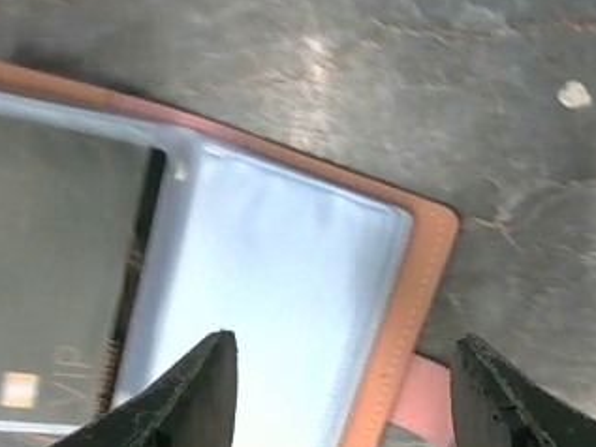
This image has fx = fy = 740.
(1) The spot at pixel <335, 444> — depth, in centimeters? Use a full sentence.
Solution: The camera sees the spot at pixel <335, 444> at a depth of 21.2 cm.
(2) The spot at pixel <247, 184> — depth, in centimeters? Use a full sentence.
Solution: The distance between the lens and the spot at pixel <247, 184> is 19.6 cm.
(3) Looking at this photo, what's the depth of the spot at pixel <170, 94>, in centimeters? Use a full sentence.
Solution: Relative to the camera, the spot at pixel <170, 94> sits at a depth of 21.0 cm.
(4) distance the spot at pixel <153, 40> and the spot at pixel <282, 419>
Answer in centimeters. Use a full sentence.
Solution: The direct distance between the spot at pixel <153, 40> and the spot at pixel <282, 419> works out to 11.4 cm.
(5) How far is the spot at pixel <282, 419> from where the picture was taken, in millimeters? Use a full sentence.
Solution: Along the camera's viewing axis, the spot at pixel <282, 419> is 215 mm out.
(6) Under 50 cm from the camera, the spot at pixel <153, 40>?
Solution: Yes
